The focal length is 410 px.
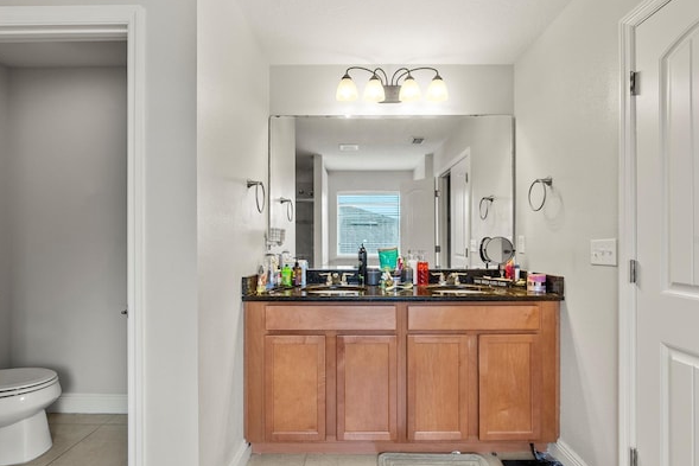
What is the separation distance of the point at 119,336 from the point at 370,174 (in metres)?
2.05

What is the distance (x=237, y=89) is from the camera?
2119mm

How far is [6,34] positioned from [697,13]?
2534 mm

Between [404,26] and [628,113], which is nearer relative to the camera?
[628,113]

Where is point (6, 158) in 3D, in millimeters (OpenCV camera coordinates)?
(-2307, -502, 2791)

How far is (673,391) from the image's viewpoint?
1.39 m

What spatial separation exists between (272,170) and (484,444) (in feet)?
6.77

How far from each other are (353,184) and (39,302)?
229 cm

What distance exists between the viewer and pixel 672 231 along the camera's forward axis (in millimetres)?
1394

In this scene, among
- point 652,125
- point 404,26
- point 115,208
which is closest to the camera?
point 652,125

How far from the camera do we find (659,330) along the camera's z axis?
1447 mm

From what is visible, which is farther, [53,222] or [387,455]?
[53,222]

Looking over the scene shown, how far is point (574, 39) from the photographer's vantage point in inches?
79.0

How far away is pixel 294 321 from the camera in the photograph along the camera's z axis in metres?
2.15

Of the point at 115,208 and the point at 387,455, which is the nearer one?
the point at 387,455

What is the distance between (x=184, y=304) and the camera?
5.21ft

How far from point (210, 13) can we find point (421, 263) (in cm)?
184

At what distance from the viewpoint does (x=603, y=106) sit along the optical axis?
5.78ft

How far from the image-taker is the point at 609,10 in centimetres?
173

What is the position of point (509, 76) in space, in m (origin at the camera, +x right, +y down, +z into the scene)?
(1.09, -1.06, 2.77)

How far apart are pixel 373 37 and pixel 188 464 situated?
2333 millimetres

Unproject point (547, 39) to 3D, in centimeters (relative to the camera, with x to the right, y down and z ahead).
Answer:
(111, -108, 228)

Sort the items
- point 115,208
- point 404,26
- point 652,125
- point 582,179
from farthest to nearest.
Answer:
point 115,208 → point 404,26 → point 582,179 → point 652,125
